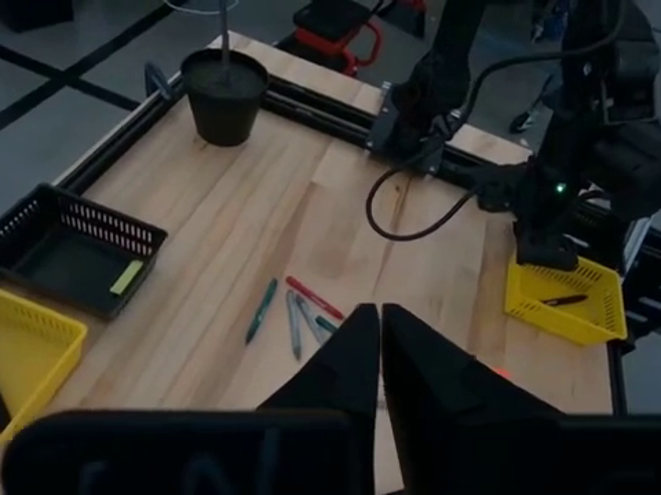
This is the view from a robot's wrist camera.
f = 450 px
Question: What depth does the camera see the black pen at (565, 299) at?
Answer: 63.3 cm

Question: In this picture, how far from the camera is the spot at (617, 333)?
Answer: 55.6 cm

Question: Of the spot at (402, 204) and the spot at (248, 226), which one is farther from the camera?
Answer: the spot at (402, 204)

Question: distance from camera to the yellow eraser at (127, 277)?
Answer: 50.4 cm

